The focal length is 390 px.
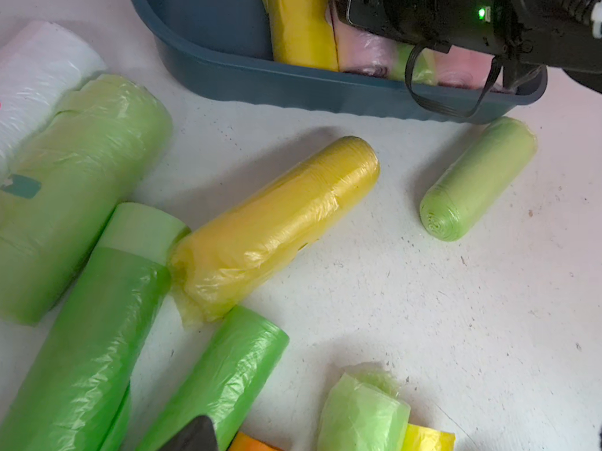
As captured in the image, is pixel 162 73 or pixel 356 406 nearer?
pixel 356 406

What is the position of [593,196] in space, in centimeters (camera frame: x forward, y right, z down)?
(40.0, 35.2, -3.3)

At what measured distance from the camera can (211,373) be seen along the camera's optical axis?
24.2 centimetres

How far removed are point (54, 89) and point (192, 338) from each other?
159mm

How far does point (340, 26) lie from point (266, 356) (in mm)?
242

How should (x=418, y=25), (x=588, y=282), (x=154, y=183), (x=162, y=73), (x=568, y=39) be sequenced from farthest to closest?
(x=588, y=282)
(x=162, y=73)
(x=154, y=183)
(x=418, y=25)
(x=568, y=39)

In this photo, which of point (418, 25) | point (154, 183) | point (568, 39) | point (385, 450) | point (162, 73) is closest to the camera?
point (568, 39)

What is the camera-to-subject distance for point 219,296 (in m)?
0.246

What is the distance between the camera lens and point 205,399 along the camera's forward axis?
0.774 feet

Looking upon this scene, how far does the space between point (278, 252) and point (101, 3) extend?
0.745ft

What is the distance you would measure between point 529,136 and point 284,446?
12.86 inches

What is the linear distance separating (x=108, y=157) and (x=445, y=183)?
0.773 feet

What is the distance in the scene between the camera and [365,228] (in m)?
0.325

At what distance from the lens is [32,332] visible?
10.45 inches

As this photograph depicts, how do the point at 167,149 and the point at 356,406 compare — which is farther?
the point at 167,149

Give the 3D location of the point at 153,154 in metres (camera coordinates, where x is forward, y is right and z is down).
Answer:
(0.280, -0.088, -0.043)

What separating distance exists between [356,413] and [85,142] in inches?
8.29

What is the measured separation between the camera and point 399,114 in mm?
352

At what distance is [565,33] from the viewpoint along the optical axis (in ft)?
0.511

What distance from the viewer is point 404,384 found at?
29.3 centimetres

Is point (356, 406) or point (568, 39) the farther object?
point (356, 406)

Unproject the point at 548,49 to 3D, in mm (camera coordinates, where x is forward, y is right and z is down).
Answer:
(168, 122, -83)

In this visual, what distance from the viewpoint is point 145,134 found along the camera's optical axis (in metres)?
0.270
